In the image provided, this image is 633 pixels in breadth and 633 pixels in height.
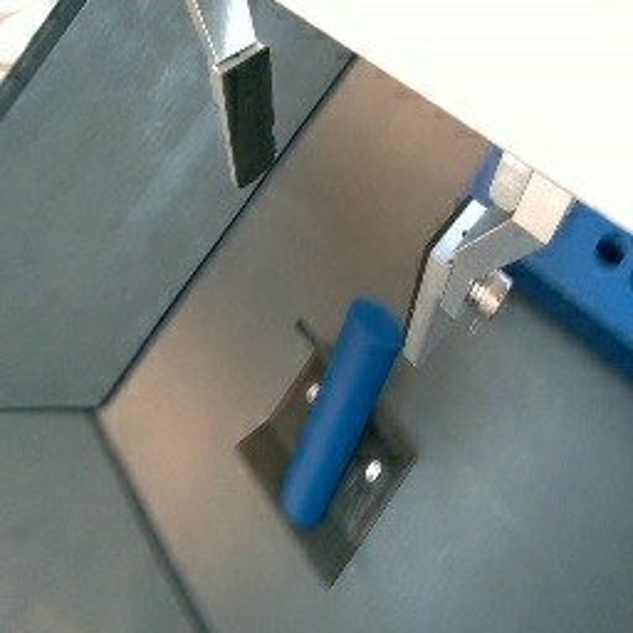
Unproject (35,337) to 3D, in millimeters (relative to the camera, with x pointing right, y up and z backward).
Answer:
(-288, -17, -402)

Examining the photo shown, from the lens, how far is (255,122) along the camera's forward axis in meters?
0.152

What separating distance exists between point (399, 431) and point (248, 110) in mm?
263

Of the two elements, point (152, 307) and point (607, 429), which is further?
point (152, 307)

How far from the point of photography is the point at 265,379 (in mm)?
391

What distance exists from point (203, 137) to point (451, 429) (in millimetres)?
327

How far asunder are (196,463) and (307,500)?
5.72 inches

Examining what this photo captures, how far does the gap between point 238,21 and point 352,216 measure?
0.891 feet

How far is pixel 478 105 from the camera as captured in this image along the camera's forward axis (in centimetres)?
7.5

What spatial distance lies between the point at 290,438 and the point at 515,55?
32.7 centimetres

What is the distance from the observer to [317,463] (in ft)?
0.950

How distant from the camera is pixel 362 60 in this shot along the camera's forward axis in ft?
1.420

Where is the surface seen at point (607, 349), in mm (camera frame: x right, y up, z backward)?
(231, -20, -296)

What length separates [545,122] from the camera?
2.70 inches

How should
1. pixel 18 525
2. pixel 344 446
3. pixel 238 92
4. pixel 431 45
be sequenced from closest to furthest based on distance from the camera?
pixel 431 45
pixel 238 92
pixel 344 446
pixel 18 525

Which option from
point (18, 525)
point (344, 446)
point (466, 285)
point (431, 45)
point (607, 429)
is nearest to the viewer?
point (431, 45)

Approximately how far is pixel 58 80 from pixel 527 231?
1.400 ft

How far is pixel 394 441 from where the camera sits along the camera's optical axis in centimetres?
29.0

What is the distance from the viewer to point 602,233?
0.286 m

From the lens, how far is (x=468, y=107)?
76 mm

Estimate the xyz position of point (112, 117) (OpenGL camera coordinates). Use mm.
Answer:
(-196, 149, -381)

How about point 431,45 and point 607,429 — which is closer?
point 431,45

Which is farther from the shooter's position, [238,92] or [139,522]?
[139,522]
